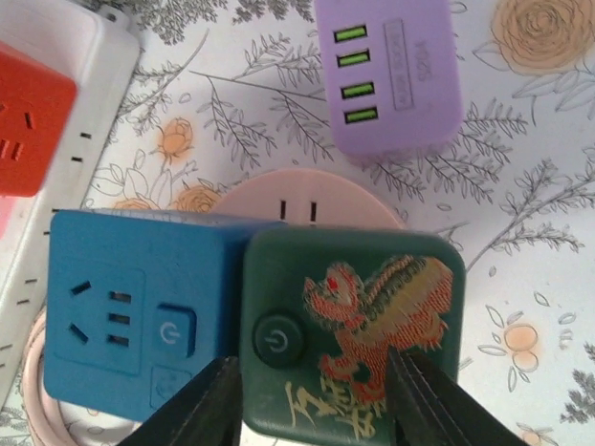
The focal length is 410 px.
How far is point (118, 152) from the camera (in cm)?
21.8
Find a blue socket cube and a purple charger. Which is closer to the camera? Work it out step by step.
Blue socket cube: pixel (131, 306), depth: about 11.5 cm
Purple charger: pixel (389, 76), depth: about 15.1 cm
Depths: 11.5 < 15.1
Closer to the camera: blue socket cube
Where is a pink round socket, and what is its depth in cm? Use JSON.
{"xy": [309, 197], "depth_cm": 16.2}
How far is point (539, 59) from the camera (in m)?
0.17
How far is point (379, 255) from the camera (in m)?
0.10
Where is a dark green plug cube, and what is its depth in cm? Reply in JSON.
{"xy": [356, 287], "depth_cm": 9.9}
